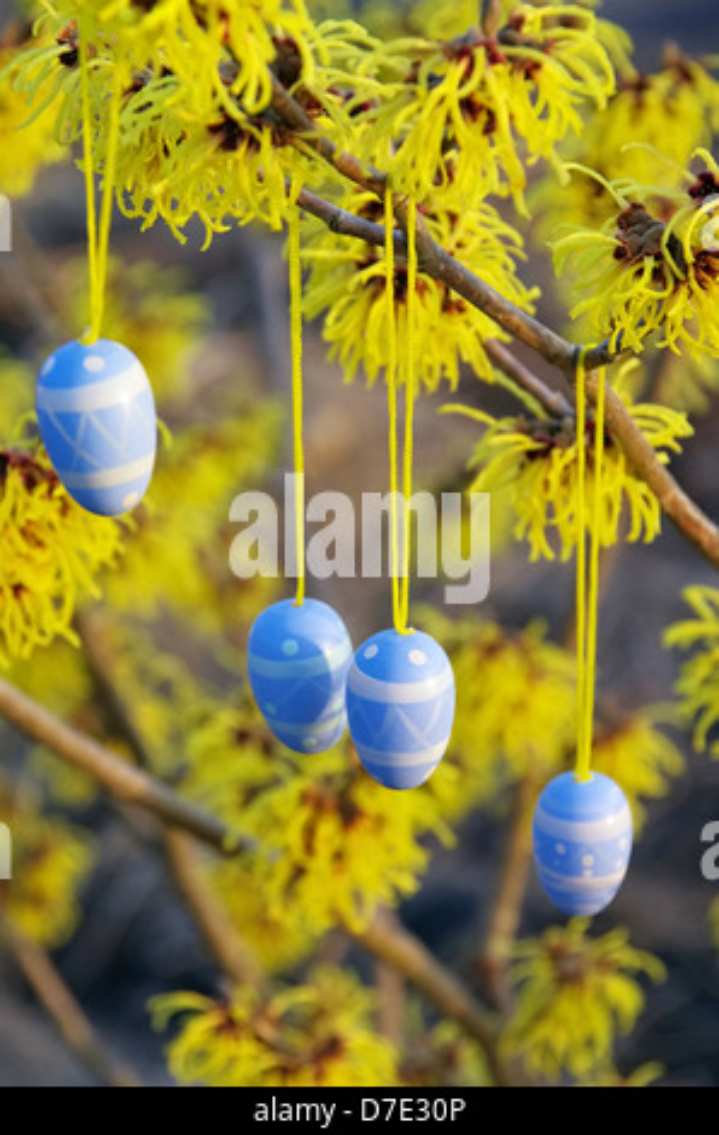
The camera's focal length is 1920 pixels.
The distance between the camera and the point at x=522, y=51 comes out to thirty-seven centimetres.
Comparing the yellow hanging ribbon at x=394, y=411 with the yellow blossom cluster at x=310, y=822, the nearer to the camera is the yellow hanging ribbon.
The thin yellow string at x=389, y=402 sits forty-two centimetres from the camera.
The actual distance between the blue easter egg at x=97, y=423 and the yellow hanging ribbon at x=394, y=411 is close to six centimetres.
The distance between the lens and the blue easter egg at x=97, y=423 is thirty-nine centimetres.
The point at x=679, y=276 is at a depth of thirty-nine centimetres.
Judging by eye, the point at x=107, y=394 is thirty-nine centimetres from the camera.
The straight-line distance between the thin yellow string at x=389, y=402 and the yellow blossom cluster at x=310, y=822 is seventeen centimetres.
